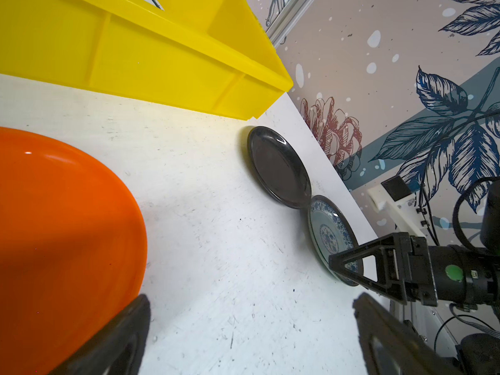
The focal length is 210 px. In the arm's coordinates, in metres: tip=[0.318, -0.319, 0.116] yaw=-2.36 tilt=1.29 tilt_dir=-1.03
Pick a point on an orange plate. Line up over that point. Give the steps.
Orange plate: at (34, 227)
Where the gripper would land: (161, 334)
Gap right in the picture ~ -0.097 m
Gap up in the picture ~ 0.041 m
Picture right, in the arm's axes = (cos(yaw), sin(yaw)) = (cos(-2.36), sin(-2.36)) = (-0.710, -0.704)
Picture up, in the arm's axes = (-sin(yaw), cos(yaw)) = (0.704, -0.710)
Move = gap right * picture right + gap up * picture up = -0.097 * (-0.710, -0.704) + 0.041 * (0.704, -0.710) = (0.098, 0.039) m
Target = tip + move = (0.318, -0.319) + (0.098, 0.039) = (0.416, -0.280) m
Length of the move = sqrt(0.098**2 + 0.039**2) = 0.105 m
Lined up already (within 0.02 m)? 0.105 >= 0.02, so no
